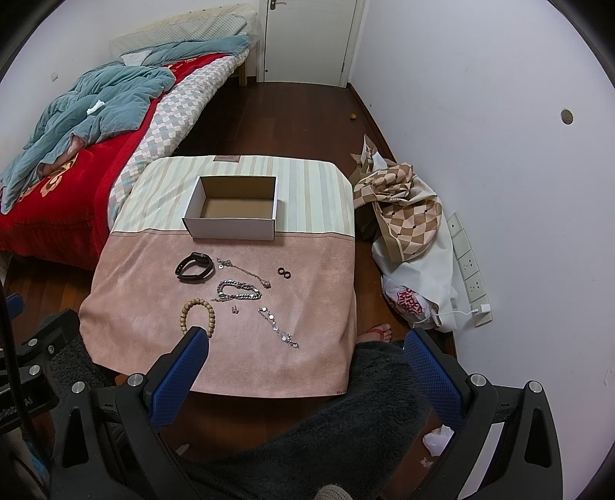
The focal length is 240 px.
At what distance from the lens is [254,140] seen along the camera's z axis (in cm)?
137.6

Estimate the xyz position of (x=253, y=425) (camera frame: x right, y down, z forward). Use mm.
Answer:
(-180, 562, 658)

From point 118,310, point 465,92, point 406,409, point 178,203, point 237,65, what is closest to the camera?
point 406,409

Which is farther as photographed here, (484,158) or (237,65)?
(237,65)

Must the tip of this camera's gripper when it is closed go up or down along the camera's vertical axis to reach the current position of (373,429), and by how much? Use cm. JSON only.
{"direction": "down", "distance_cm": 19.7}

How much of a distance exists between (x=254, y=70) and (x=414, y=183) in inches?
81.58

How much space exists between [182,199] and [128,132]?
462 mm

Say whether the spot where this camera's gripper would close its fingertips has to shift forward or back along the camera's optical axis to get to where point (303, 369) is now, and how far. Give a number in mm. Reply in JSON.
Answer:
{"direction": "forward", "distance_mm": 243}

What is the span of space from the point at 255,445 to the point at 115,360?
0.571 meters

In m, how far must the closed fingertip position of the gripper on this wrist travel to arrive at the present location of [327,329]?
0.296

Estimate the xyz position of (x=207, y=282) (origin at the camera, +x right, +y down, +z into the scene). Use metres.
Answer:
(-0.189, 0.040, 0.428)

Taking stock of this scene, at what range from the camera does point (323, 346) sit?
15.49 inches

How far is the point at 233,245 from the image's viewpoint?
0.471m

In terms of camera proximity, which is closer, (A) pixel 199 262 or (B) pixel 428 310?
(A) pixel 199 262

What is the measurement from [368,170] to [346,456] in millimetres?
1060

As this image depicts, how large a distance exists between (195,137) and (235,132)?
0.289 m

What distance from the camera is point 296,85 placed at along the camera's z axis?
193.8cm

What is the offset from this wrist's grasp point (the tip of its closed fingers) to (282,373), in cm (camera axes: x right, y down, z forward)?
(-4.0, 15.2, 23.7)

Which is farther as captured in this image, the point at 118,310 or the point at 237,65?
the point at 237,65

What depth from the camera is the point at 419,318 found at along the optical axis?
0.766 m

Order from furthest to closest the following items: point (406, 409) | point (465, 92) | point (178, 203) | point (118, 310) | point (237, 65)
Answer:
point (237, 65), point (465, 92), point (178, 203), point (118, 310), point (406, 409)

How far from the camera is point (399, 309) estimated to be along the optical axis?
2.667 feet

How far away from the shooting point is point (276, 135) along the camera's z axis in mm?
1424

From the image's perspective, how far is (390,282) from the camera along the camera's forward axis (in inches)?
34.49

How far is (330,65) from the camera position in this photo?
179.5 centimetres

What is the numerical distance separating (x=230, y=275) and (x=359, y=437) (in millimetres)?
357

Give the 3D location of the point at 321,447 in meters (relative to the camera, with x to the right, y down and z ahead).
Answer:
(0.023, 0.260, 0.255)
